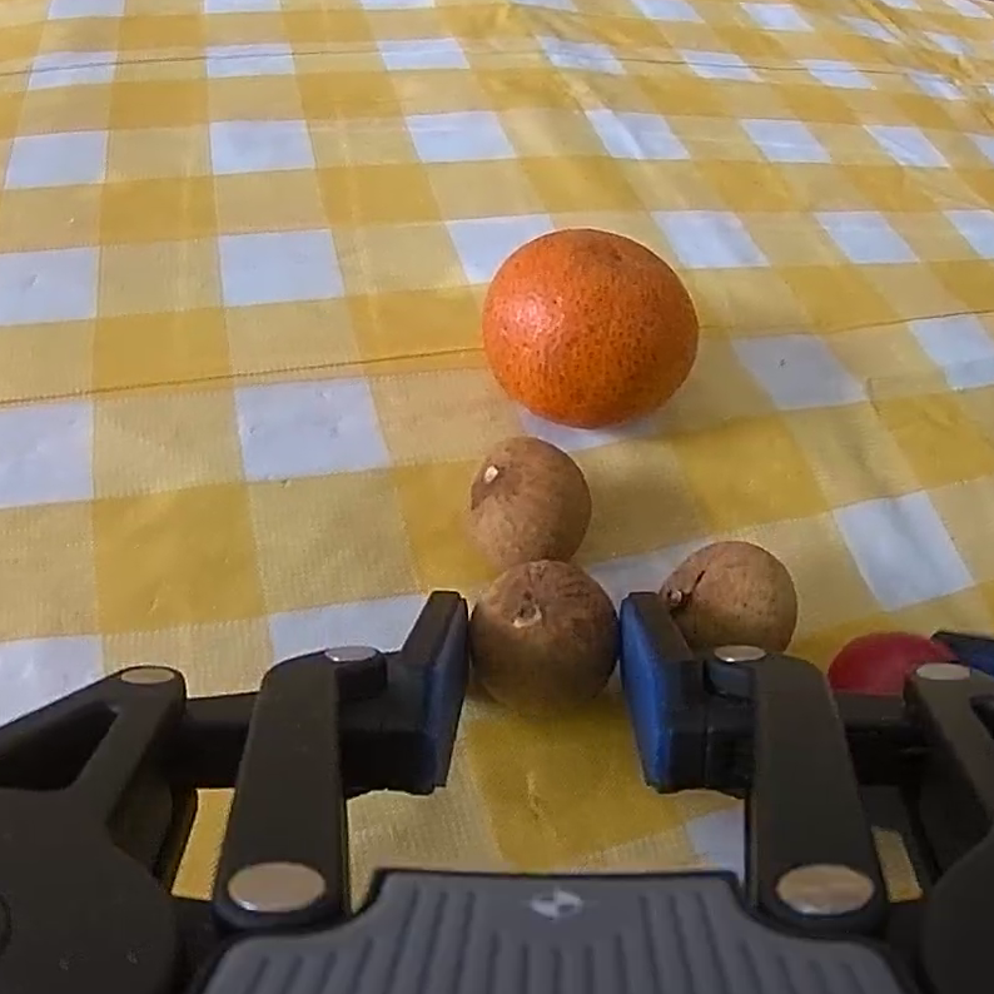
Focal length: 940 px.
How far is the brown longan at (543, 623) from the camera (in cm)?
15.6
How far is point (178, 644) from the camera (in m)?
0.157
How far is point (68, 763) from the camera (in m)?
0.079
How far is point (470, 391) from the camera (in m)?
0.215
